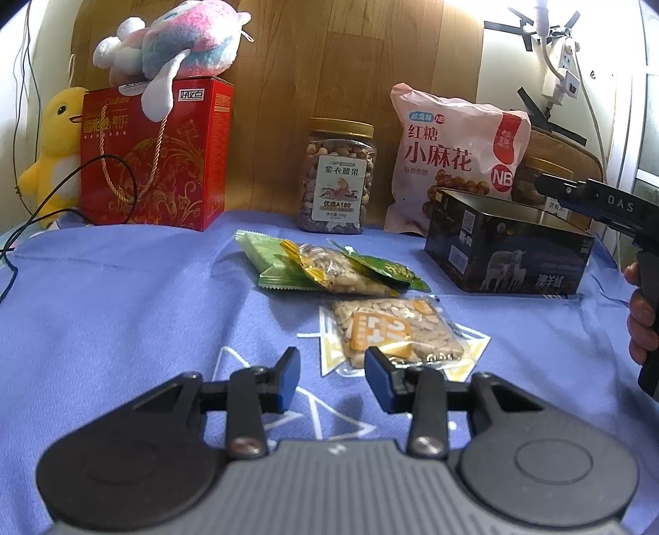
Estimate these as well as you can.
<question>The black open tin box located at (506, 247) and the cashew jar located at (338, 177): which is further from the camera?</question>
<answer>That would be the cashew jar.</answer>
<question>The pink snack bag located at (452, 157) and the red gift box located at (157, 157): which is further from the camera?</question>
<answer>That would be the pink snack bag.</answer>
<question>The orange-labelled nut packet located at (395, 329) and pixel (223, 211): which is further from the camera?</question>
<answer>That would be pixel (223, 211).</answer>
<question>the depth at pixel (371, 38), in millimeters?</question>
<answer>The camera is 358 mm from pixel (371, 38).</answer>
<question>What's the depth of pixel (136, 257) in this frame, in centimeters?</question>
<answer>Pixel (136, 257) sits about 26.4 cm away.</answer>
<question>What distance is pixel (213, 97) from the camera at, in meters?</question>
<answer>Its depth is about 0.290 m.</answer>
